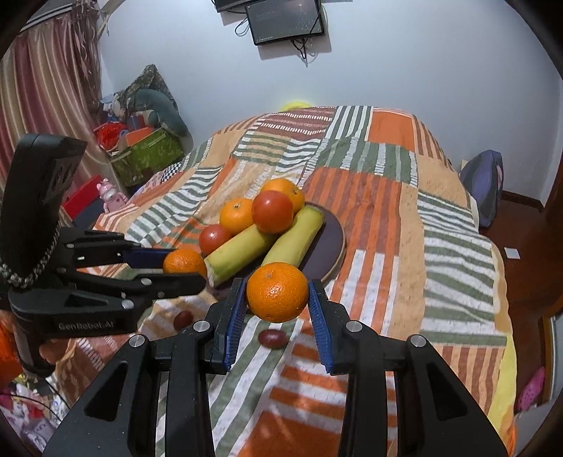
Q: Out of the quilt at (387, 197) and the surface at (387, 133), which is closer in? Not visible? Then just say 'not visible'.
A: The quilt at (387, 197).
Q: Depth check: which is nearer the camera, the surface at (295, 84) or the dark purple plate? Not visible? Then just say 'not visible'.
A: The dark purple plate.
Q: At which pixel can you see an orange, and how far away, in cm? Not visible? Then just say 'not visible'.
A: (185, 263), 15.6 centimetres
